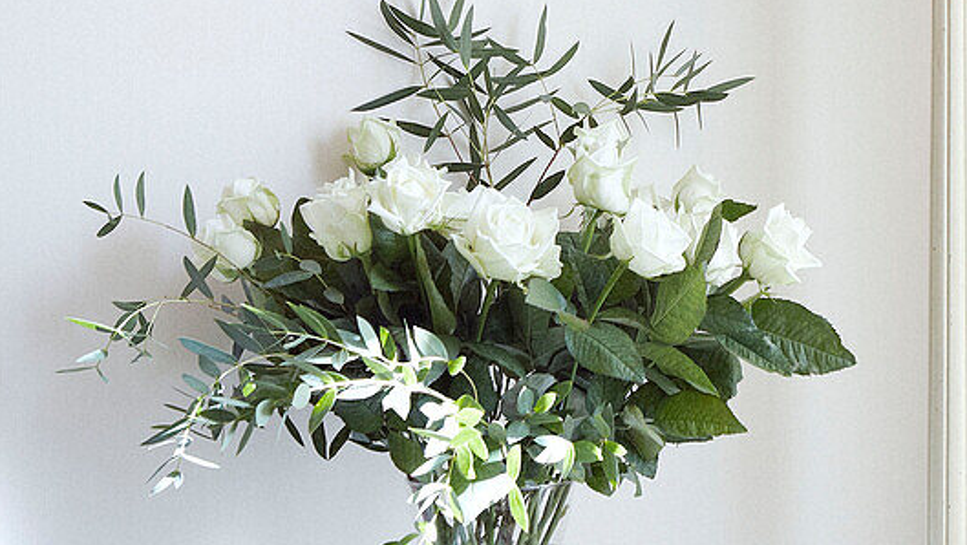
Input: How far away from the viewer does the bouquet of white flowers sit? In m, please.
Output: 2.1 m
